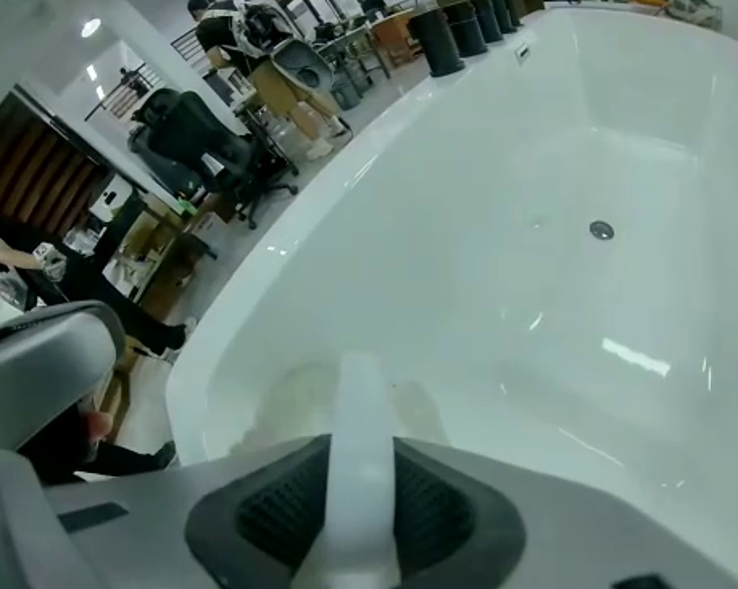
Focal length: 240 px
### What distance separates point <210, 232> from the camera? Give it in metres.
About 1.96 metres

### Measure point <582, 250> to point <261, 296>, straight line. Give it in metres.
About 0.70 metres

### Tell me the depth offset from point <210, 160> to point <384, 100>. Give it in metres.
About 0.77 metres

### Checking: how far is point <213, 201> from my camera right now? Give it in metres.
About 2.02 metres

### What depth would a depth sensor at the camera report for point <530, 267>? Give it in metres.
About 0.50 metres

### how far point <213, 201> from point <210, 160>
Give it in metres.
About 0.82 metres

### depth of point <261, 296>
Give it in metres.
About 0.18 metres

